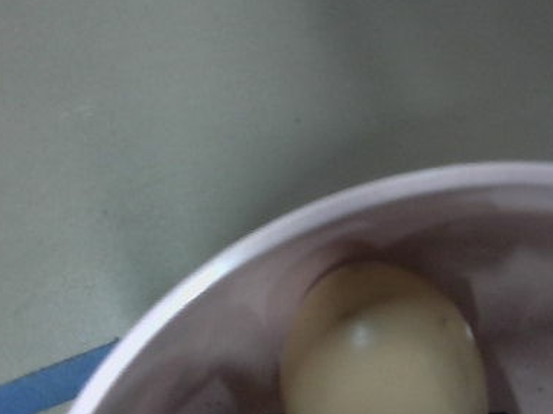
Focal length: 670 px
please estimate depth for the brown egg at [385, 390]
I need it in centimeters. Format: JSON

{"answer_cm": 13.6}

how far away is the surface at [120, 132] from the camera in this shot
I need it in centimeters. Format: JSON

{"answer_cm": 16.9}

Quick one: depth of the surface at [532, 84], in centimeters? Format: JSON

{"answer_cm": 16.2}

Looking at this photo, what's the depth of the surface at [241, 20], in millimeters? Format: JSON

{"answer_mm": 166}

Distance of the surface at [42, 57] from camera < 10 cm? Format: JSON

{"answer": false}

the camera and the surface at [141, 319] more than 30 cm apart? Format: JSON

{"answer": false}

